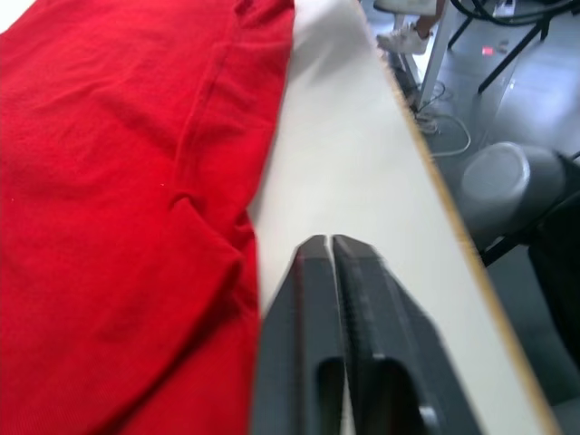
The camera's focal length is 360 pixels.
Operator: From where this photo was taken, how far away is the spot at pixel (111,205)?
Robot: 18.4 centimeters
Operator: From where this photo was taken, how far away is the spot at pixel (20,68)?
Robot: 28.3 centimeters
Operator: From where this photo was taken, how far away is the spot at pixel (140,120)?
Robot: 22.5 centimeters
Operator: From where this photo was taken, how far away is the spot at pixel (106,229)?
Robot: 17.3 centimeters
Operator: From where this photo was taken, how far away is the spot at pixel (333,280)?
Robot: 7.2 centimeters
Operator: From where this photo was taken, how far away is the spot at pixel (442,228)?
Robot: 16.8 centimeters
